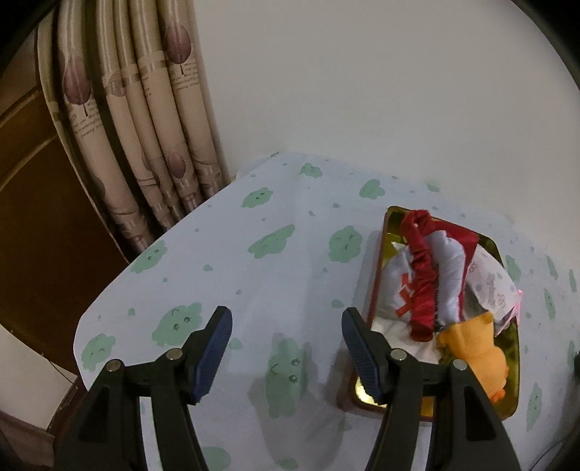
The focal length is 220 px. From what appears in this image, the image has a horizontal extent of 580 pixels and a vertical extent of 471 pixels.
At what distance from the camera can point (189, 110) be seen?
501 millimetres

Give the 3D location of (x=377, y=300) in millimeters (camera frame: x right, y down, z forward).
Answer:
(82, 45, 183)

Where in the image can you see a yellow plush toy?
[479, 351]

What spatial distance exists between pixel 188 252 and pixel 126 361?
0.168 meters

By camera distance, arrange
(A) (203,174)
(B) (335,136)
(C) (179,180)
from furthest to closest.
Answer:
1. (A) (203,174)
2. (C) (179,180)
3. (B) (335,136)

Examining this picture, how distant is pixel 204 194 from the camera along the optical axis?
0.704 m

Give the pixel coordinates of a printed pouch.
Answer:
[488, 278]

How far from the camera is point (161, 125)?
47.0 cm

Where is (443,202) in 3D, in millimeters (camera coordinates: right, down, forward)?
(299, -90, 340)

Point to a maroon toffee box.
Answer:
(374, 290)

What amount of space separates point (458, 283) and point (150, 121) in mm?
695

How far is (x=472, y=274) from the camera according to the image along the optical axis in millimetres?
152

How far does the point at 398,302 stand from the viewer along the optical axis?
0.164 metres

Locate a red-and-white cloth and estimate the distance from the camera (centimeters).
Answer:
(426, 275), 15.3 centimeters

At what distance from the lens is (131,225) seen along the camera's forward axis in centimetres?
51.0

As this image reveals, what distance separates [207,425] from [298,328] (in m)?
0.126

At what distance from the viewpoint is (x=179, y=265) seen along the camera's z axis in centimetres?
26.7

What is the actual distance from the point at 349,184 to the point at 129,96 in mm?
575

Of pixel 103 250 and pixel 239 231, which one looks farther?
pixel 103 250

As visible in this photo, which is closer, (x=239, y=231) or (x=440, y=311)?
(x=440, y=311)

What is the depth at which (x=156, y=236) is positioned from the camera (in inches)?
23.96
